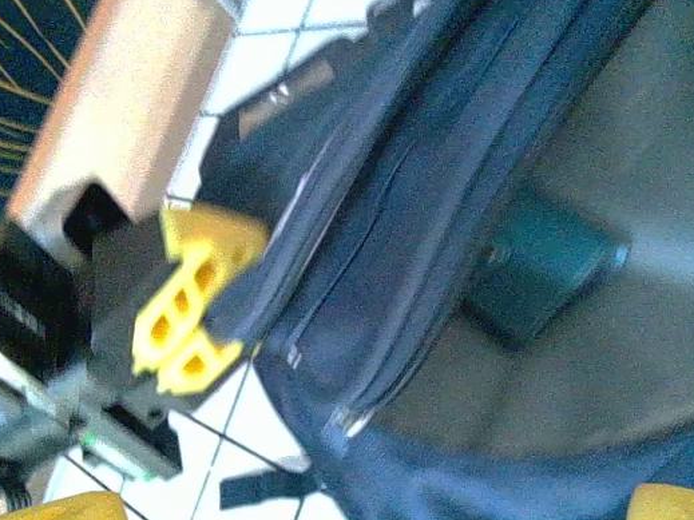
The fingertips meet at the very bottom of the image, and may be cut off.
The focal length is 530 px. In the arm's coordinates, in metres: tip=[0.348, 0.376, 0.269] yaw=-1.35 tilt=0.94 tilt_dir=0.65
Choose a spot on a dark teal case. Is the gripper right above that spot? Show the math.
Dark teal case: at (538, 264)
Where the gripper would land: (596, 516)
Error right in the picture ≈ 0.006 m (measured parallel to the ground, though from here the point appears left of the landing spot)
Error up in the picture ≈ 0.115 m
Picture right, in the arm's axes = (cos(yaw), sin(yaw)) = (cos(-1.35), sin(-1.35)) = (0.219, -0.976)
Picture up, in the arm's axes = (-sin(yaw), cos(yaw)) = (0.976, 0.219)
Move = error right × picture right + error up × picture up = 0.006 × (0.219, -0.976) + 0.115 × (0.976, 0.219) = (0.114, 0.019) m
New position = tip + move = (0.348, 0.376) + (0.114, 0.019) = (0.462, 0.395) m
Length of the move = √(0.114² + 0.019²) = 0.116 m
Lined up (within 0.02 m)? 0.116 ≥ 0.02, so no
